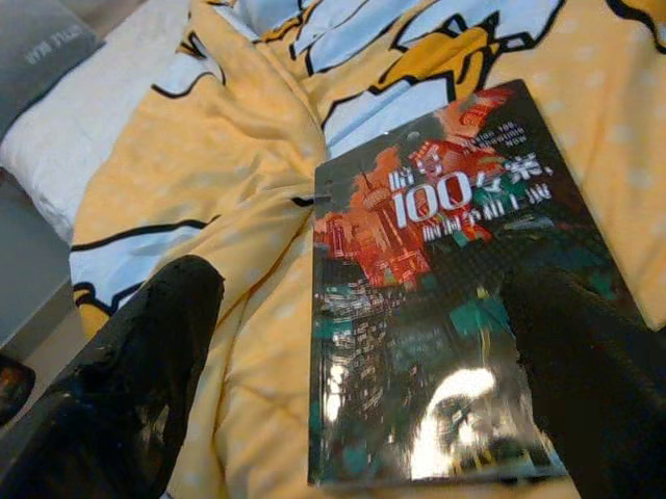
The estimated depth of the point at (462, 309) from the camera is 19 cm.
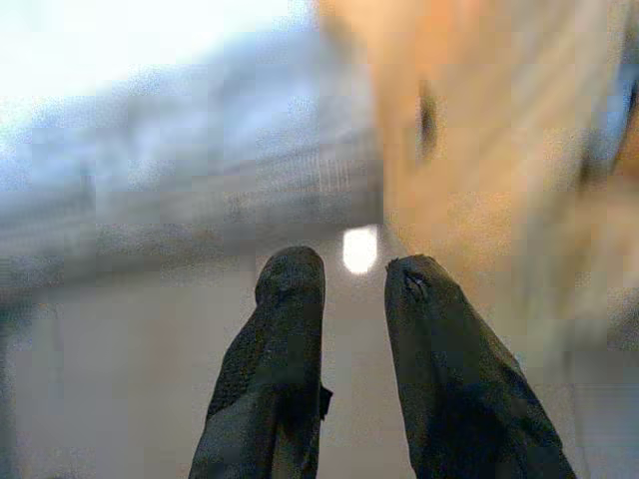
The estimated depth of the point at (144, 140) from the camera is 28 cm.
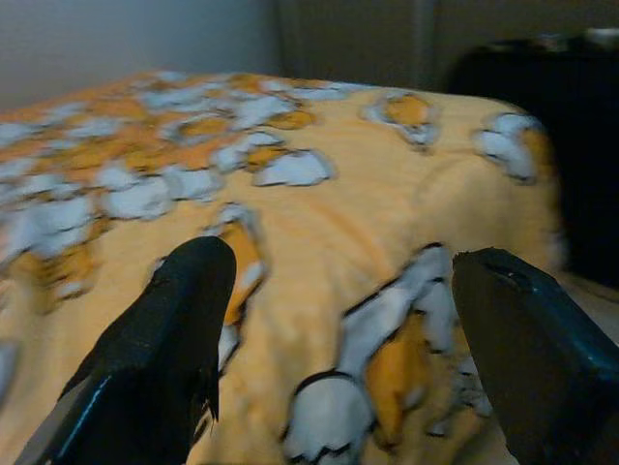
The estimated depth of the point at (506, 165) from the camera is 62 cm.
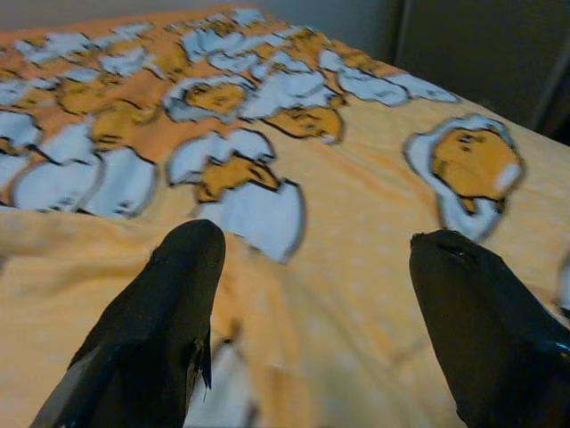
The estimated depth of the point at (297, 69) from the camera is 69 cm.
